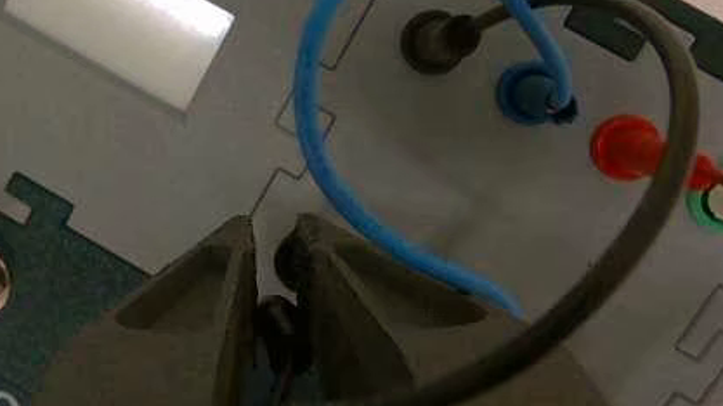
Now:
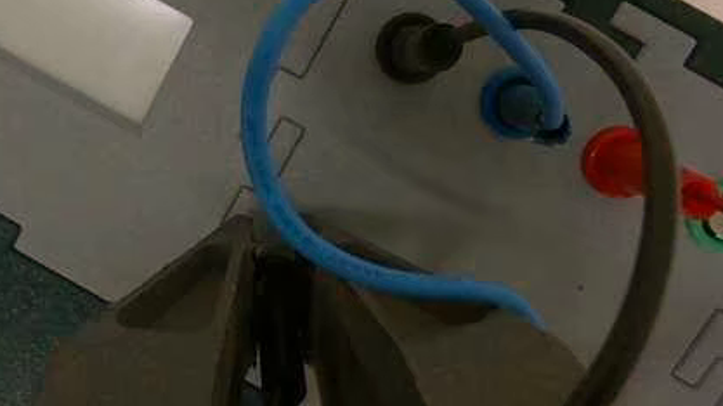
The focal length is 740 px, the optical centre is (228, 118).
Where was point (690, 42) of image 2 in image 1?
[689, 38]
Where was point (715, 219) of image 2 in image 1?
[714, 194]
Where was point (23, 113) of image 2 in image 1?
[77, 101]
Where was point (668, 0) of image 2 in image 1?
[668, 0]
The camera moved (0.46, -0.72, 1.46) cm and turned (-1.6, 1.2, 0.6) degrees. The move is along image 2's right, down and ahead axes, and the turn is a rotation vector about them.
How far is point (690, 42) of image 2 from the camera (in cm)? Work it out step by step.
In image 1: (689, 38)
Lens distortion: small
Without the rotation = (689, 38) rotated by (1.6, -1.2, -0.6) degrees = (668, 13)
Shift in y = 13 - 42 = -29 px
Pixels from centre = 13 - 118 = -105 px
Depth = (focal length * move down - pixels from centre * move ahead) / shift = (740 * (-0.72) - (-105) * 1.46) / (-29) = (-532.8 - (-153.3)) / (-29) = -379.5 / (-29) = 13.1 cm
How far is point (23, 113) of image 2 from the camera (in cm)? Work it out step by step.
In image 1: (77, 101)
Lens distortion: small
Without the rotation = (77, 101) rotated by (1.6, -1.2, -0.6) degrees = (60, 82)
Shift in x = 60 - 23 = 37 px
Pixels from centre = 60 - 228 = -168 px
Depth = (focal length * move right - pixels from centre * move ahead) / shift = (740 * 0.46 - (-168) * 1.46) / 37 = (340.4 - (-245.28)) / 37 = 585.68 / 37 = 15.8 cm
